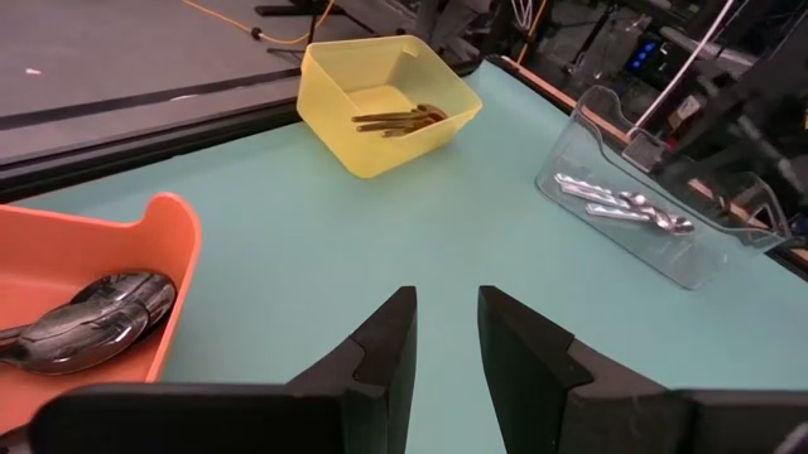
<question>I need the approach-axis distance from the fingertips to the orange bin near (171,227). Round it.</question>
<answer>4 inches</answer>
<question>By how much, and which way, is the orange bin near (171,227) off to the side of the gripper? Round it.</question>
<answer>Left by 5 inches</answer>
